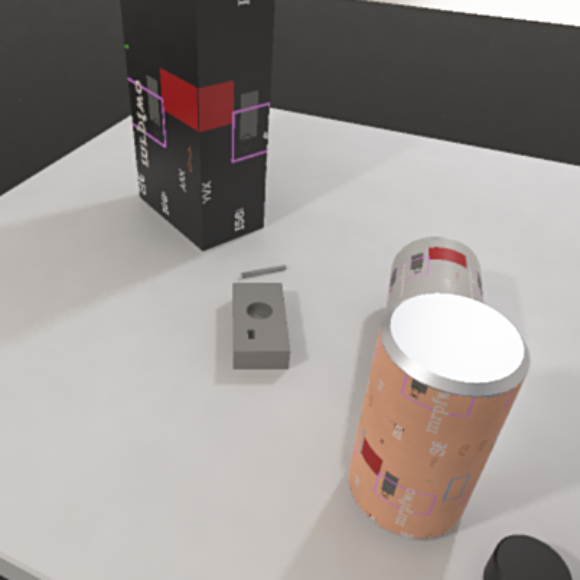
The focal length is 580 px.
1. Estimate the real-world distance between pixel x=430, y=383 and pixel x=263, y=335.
18.0 cm.
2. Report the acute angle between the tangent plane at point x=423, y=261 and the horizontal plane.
25 deg.
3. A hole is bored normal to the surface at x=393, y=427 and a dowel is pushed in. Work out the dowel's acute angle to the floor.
0 deg.
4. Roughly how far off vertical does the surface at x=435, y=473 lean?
0 deg.
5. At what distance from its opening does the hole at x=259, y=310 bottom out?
0.7 cm.
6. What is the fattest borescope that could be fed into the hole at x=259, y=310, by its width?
2.0 cm.
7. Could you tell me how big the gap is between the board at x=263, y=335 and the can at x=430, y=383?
7.8 cm.
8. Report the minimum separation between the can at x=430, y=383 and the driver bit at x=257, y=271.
18.3 cm.
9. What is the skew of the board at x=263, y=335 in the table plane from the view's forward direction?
8 deg.
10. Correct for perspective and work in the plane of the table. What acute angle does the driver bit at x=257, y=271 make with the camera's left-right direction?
23 deg.
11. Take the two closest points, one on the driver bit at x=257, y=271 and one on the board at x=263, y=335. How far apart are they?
2.6 cm.
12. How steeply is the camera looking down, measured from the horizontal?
38 deg.
